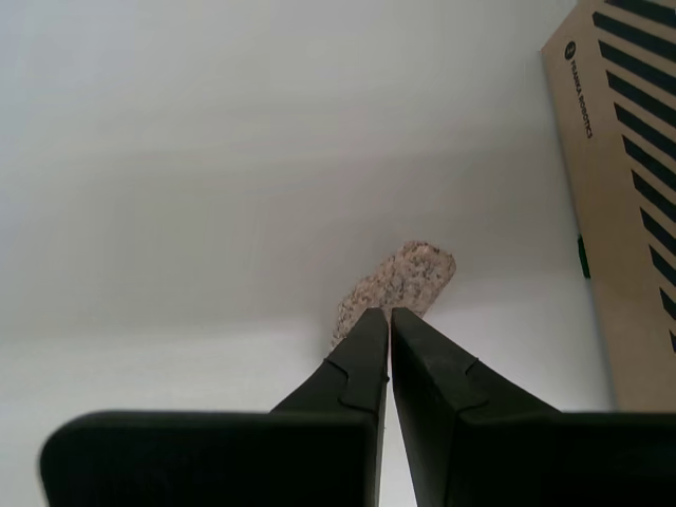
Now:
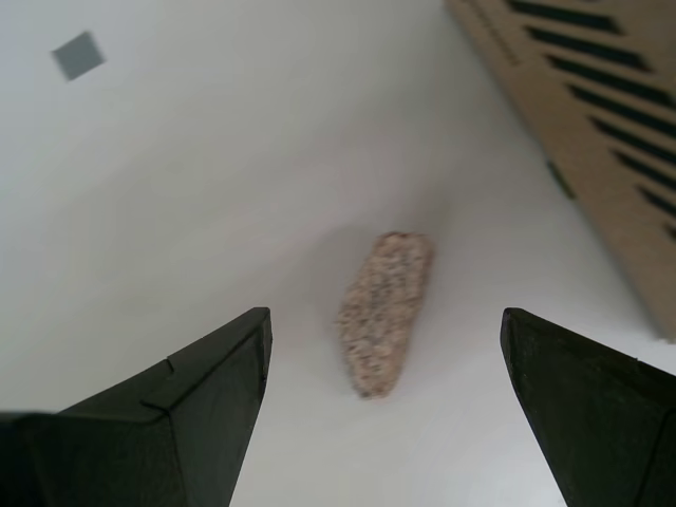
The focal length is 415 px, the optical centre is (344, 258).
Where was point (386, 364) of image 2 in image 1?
hidden
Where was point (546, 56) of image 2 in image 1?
[624, 138]
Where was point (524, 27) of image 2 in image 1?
[614, 104]
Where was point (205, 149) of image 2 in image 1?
[267, 93]
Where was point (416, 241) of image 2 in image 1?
[444, 260]
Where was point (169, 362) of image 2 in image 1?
on the gripper
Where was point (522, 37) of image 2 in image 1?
[609, 113]
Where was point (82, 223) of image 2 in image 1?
[118, 114]
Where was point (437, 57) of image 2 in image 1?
[515, 100]
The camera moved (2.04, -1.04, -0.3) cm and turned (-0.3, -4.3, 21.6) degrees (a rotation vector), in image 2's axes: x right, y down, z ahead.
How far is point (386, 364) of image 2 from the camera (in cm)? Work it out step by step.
Same point in image 1: hidden, so can't triangulate
Depth by eye ≈ 17.1 cm
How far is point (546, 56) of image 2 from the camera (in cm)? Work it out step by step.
Same point in image 1: (624, 138)
Lens distortion: small
Corrected for the turn = (624, 138) rotated by (0.3, 4.3, -21.6) degrees = (602, 24)
Shift in x = 602 - 546 = 56 px
Pixels from centre = 602 - 344 = 258 px
Depth = (focal length * move right - pixels from centre * move ahead) / shift = (415 * 2.04 - 258 * (-0.3)) / 56 = (846.6 - (-77.4)) / 56 = 924 / 56 = 16.5 cm
